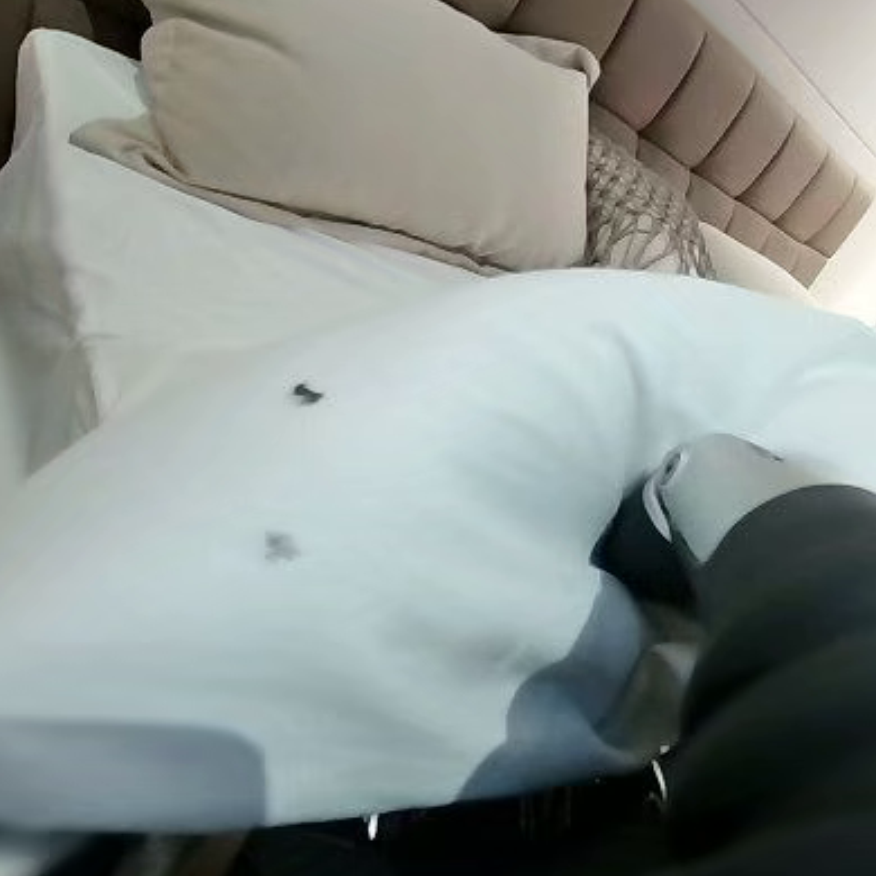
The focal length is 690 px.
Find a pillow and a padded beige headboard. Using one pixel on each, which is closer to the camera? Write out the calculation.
Pillow: pixel (315, 86), depth ≈ 72.4 cm
Padded beige headboard: pixel (679, 93), depth ≈ 132.1 cm
Depths: 72.4 < 132.1
Answer: pillow
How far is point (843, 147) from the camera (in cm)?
176.7
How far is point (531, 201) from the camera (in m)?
0.951
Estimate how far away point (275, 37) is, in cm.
71.1
